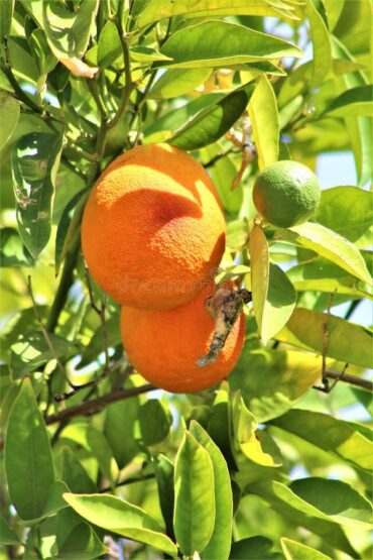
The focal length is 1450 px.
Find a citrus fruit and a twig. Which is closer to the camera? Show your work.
Citrus fruit: pixel (152, 227), depth: about 71.0 cm
Twig: pixel (46, 333), depth: about 82.3 cm
Compare the depths: 71.0 < 82.3
Answer: citrus fruit
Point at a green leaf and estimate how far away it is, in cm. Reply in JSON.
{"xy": [223, 45], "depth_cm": 73.0}
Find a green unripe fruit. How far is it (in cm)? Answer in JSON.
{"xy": [286, 194], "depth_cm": 71.5}
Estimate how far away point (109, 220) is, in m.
0.712
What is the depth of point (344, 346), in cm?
80.8
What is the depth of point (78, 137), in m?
0.783
